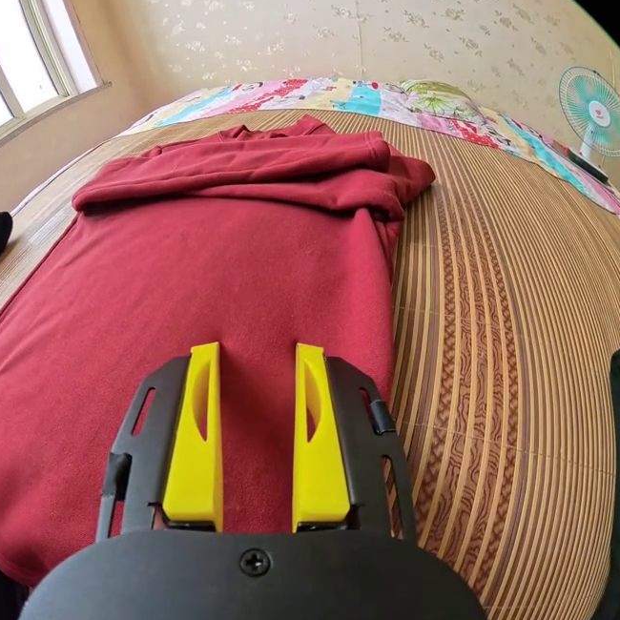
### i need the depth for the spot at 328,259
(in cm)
26.0 cm.

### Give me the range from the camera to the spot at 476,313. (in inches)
I'd estimate 9.5 in.

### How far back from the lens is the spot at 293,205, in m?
Roughly 0.317 m.

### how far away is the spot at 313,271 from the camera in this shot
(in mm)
The depth is 249 mm.

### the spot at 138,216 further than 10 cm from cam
yes

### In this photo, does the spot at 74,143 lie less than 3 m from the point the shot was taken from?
yes

